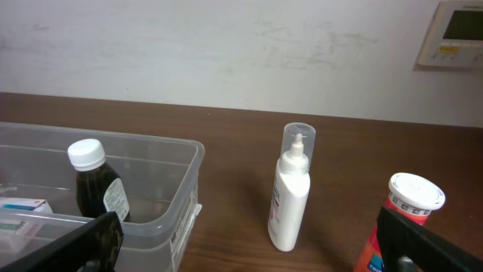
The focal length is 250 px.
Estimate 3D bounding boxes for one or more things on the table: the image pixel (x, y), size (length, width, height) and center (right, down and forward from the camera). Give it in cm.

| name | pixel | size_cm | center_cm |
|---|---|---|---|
| white spray bottle | [292, 183] | [3.2, 2.9, 12.3] | [4.8, 7.3, 25.9] |

